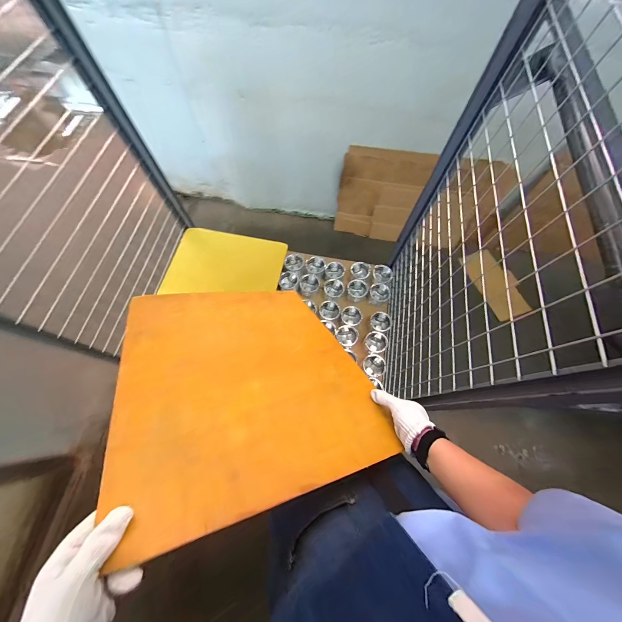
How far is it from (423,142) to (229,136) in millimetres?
903

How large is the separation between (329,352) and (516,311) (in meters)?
0.41

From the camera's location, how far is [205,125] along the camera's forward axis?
122.2cm

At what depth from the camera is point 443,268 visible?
2.319 ft

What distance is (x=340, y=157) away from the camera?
1.34 metres

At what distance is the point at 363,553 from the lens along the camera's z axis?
0.745 feet

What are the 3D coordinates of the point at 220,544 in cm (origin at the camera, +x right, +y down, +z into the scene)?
(-37.3, 96.7, 108.3)

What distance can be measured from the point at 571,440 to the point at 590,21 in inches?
74.96

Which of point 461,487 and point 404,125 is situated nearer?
point 461,487

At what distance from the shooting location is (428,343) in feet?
2.35

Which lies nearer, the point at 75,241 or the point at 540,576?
the point at 540,576

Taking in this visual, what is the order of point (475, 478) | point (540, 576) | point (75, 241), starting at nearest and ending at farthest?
point (540, 576), point (475, 478), point (75, 241)

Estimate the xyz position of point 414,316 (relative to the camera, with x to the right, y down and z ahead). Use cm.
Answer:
(34.3, 1.8, 87.0)

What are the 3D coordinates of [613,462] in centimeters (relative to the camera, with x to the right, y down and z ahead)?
(155.7, 78.3, 135.1)

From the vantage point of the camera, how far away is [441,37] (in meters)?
0.81

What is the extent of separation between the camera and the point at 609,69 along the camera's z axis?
1.077 ft

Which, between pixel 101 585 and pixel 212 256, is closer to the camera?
pixel 101 585

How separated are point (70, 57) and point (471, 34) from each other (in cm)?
109.0

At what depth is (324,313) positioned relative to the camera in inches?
46.77

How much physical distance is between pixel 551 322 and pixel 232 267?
1369 millimetres

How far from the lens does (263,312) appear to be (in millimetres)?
778

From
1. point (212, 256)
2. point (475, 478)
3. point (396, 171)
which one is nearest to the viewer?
point (475, 478)

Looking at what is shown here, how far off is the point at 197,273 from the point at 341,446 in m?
1.20
